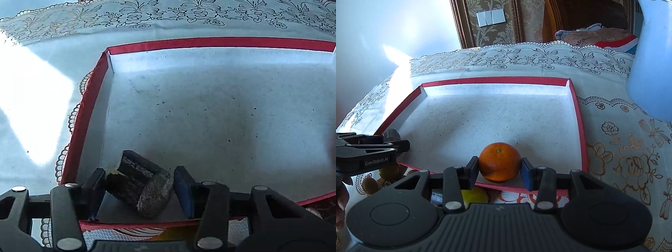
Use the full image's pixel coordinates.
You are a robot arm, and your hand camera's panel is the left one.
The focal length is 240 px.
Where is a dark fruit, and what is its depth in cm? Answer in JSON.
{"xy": [140, 188], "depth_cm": 13.0}
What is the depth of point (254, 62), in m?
0.26
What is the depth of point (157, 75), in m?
0.26
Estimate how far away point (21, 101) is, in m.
0.26
